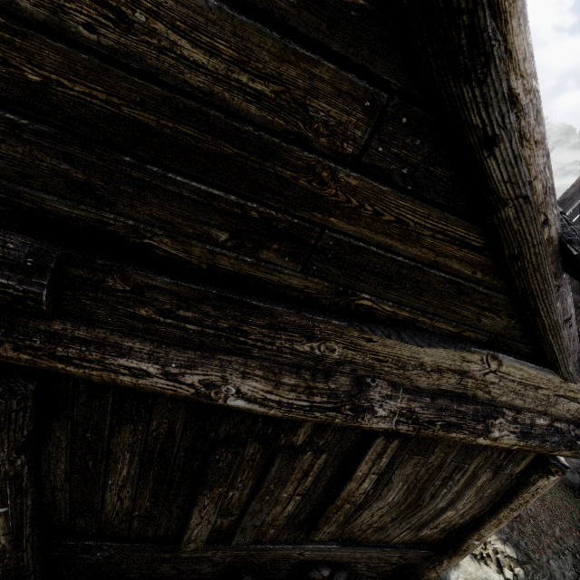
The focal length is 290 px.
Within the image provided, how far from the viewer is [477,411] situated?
2.21 m

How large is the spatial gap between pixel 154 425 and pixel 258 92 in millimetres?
2141

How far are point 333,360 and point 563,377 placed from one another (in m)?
1.90

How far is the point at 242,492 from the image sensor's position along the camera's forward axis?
2561 mm

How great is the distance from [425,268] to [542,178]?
62 centimetres

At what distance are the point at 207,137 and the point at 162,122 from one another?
0.56 ft

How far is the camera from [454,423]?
7.06 ft

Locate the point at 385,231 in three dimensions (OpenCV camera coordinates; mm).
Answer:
(486, -297, 1473)

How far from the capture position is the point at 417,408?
2.05 meters

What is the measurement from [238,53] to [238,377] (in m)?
1.57

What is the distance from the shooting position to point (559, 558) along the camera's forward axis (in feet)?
24.6

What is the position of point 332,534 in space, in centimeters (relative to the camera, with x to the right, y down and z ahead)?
(42, 244, 289)

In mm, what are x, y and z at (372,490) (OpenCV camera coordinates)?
(776, 1878, 2713)

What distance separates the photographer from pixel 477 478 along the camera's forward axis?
283cm

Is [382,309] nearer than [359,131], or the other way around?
[359,131]

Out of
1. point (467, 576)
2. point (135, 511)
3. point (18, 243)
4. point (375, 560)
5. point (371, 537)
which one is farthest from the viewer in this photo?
point (467, 576)

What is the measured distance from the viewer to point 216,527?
2.85 meters

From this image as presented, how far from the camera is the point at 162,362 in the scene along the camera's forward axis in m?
1.69

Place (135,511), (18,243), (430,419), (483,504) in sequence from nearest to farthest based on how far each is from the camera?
(18,243) → (430,419) → (135,511) → (483,504)

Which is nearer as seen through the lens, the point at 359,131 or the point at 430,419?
the point at 359,131

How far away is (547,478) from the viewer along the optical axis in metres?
2.84

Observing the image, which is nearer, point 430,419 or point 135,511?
point 430,419

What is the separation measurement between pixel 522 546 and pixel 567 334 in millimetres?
9221
